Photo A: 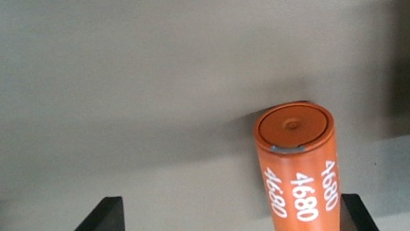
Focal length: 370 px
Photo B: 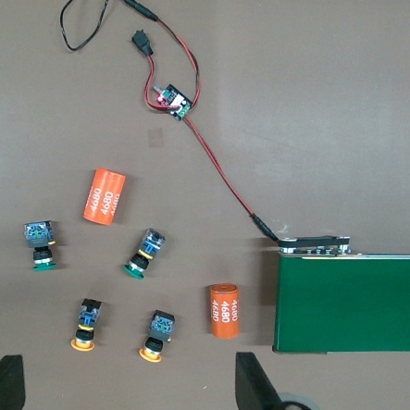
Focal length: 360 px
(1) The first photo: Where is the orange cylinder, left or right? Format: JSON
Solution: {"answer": "right"}
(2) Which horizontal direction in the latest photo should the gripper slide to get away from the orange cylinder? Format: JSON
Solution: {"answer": "right"}
